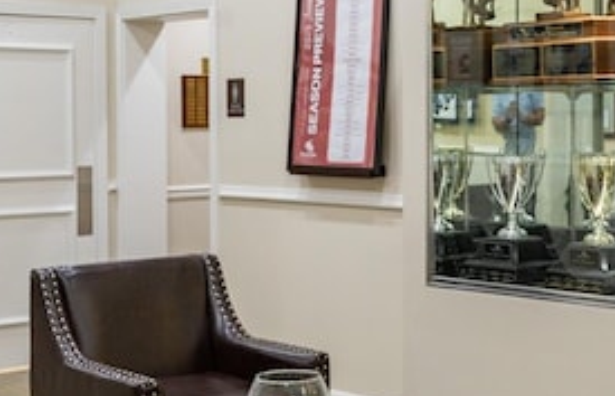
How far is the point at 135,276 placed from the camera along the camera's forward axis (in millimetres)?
4787

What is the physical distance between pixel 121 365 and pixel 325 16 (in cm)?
232

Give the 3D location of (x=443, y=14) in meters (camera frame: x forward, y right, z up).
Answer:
(4.87, 0.50, 0.67)

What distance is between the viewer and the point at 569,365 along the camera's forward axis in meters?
4.44

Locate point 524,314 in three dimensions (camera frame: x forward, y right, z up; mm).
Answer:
(4560, 752, -403)

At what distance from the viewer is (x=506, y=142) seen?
479 centimetres

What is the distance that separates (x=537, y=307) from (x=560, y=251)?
0.21 meters

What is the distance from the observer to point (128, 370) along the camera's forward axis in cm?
467

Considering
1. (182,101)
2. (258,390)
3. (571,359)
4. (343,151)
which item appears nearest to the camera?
(258,390)

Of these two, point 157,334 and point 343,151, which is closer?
point 157,334

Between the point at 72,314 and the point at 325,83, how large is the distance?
7.13 feet

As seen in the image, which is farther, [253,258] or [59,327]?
[253,258]

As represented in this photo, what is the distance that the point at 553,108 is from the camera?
183 inches

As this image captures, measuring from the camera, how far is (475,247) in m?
4.81

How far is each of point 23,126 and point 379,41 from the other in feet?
7.50

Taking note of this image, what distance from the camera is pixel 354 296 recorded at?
20.7ft

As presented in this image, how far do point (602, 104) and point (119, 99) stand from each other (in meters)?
3.78

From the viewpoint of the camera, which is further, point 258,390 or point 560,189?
point 560,189

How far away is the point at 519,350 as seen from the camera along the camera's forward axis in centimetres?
458

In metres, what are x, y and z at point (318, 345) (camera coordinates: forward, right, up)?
(6.52, 0.06, -0.73)

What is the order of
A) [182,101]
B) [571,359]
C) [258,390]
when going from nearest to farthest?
[258,390], [571,359], [182,101]

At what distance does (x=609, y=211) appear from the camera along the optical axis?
4507 millimetres

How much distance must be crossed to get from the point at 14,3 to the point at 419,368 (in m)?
3.49
